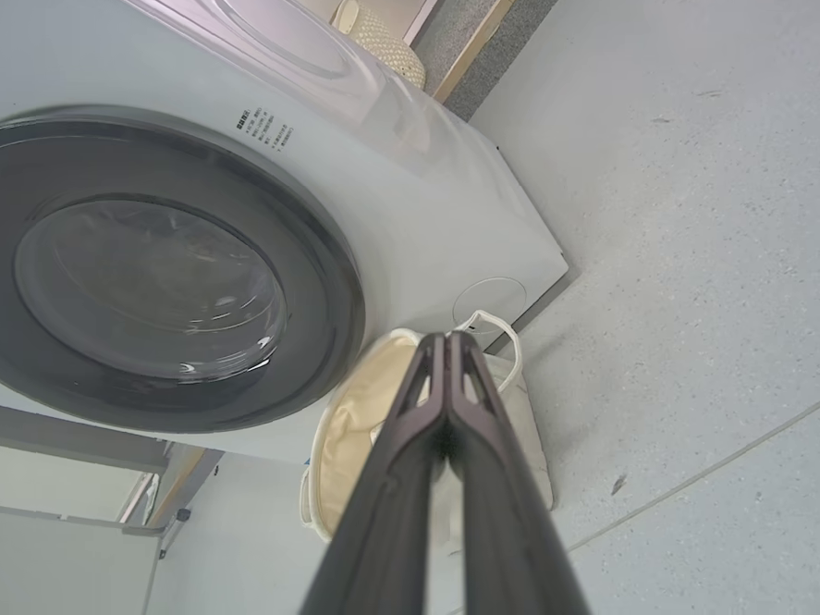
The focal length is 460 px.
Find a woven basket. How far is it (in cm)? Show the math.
Pixel: (382, 38)
Opposite edges: (338, 5), (422, 85)
Size in the image = √((422 − 338)² + (85 − 5)²) = 116 px
Real size ≈ 25.1 cm
Distance from the camera = focal length × real size / size in the image = 460 × 25.1 / 116 = 99.5 cm
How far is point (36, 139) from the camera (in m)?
0.374
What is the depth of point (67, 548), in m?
1.812
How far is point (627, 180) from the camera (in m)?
0.661
